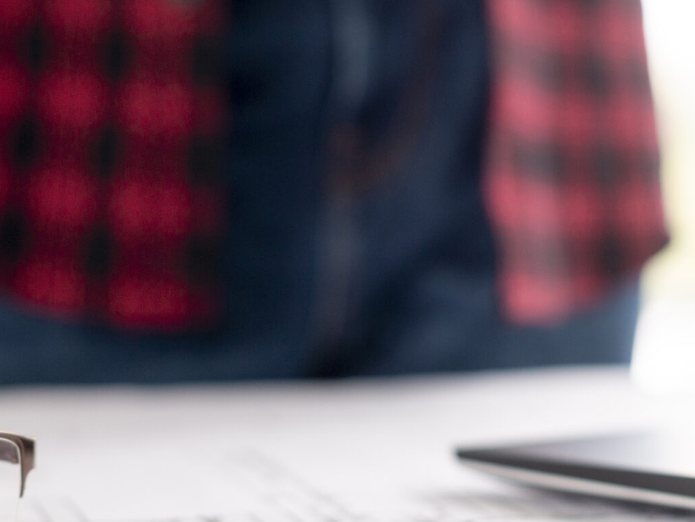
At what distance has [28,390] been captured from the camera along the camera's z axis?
0.71 meters

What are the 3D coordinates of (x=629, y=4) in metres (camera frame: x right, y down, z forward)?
(0.16, -0.15, 0.76)

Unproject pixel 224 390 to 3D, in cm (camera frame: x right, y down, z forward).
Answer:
(-7, 7, 69)

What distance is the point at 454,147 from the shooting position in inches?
28.4

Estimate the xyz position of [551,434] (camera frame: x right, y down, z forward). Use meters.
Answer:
(0.07, 0.06, 0.50)

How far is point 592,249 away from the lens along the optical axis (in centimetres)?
76

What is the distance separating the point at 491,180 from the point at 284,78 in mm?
121

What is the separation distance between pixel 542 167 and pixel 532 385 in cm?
13

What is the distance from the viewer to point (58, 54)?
2.17ft

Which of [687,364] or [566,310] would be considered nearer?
[566,310]

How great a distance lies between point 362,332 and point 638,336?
0.65 ft

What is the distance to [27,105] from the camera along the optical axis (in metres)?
0.67

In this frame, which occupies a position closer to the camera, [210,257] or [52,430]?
[52,430]

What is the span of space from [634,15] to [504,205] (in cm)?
16

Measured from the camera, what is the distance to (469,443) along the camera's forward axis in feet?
1.57

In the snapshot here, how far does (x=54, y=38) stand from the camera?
66 cm

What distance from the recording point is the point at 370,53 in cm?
67

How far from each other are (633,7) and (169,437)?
1.36ft

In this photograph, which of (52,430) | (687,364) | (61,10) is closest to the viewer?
(52,430)

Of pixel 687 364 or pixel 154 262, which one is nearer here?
pixel 154 262

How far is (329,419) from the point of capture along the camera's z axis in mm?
544

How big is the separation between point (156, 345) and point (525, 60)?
253 mm

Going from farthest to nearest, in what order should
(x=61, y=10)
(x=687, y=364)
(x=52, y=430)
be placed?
(x=687, y=364) → (x=61, y=10) → (x=52, y=430)
